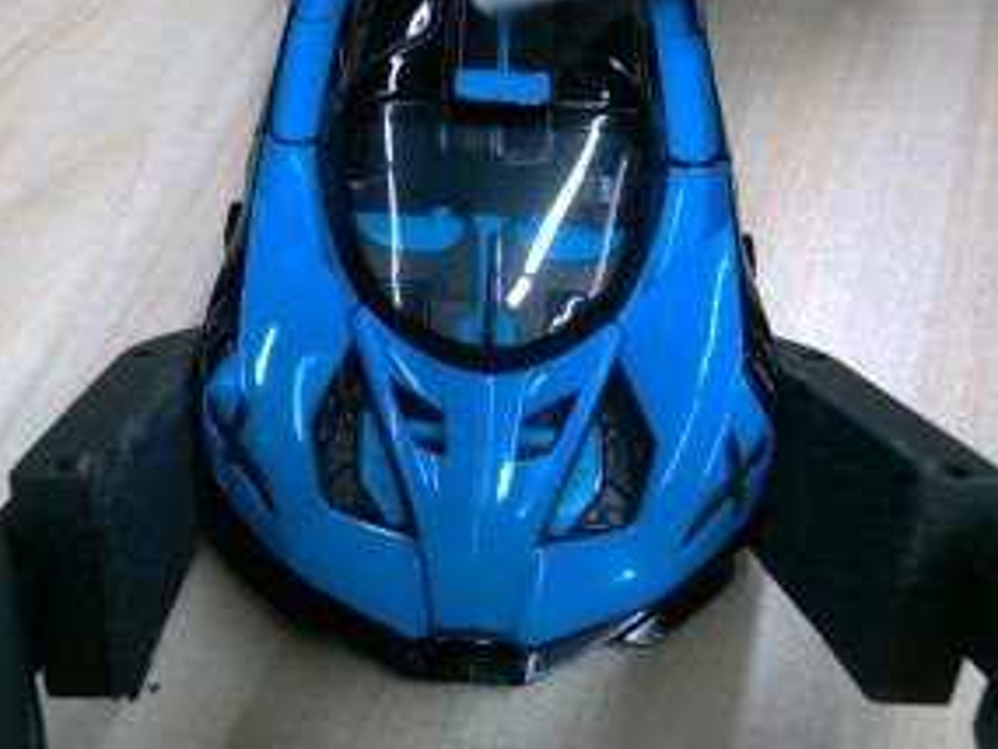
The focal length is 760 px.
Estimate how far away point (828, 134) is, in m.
0.13
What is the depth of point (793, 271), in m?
0.12
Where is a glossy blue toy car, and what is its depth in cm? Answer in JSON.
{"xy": [488, 358], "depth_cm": 8.0}
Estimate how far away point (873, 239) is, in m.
0.12
